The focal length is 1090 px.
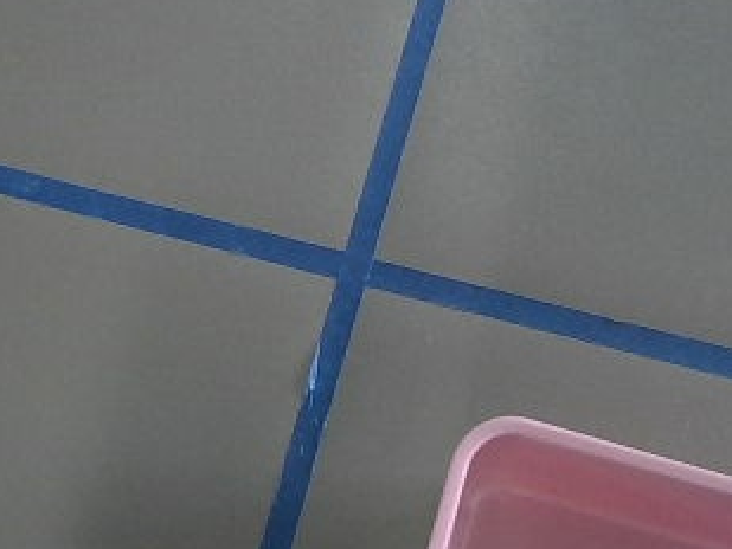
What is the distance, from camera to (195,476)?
0.367 meters

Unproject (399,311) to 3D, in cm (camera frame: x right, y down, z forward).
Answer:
(1.1, 1.3, 37.6)

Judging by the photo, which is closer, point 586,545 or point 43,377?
point 586,545

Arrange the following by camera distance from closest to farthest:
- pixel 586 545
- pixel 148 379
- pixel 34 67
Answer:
1. pixel 586 545
2. pixel 148 379
3. pixel 34 67

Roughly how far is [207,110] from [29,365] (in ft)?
0.356

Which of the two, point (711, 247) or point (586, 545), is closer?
point (586, 545)

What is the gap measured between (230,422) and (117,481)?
0.138ft

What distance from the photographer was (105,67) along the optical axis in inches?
15.81

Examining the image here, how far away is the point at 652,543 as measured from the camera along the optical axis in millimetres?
351

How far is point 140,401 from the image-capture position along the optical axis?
0.374m

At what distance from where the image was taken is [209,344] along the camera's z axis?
1.236ft

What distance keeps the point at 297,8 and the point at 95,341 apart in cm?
14.0

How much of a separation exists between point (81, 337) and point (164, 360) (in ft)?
0.098

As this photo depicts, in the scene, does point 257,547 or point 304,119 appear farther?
point 304,119

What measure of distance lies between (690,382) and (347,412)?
0.116 metres

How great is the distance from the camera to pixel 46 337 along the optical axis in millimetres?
380

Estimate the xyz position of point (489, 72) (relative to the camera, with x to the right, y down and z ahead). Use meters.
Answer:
(0.044, -0.073, 0.394)

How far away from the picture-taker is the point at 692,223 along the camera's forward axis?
377mm

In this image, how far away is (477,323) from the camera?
37.4 centimetres

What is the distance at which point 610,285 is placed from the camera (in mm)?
374

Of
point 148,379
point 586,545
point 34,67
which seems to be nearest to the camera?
point 586,545

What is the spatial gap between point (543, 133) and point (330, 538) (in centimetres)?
15.8

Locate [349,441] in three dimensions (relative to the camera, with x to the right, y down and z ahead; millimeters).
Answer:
(-6, 56, 367)
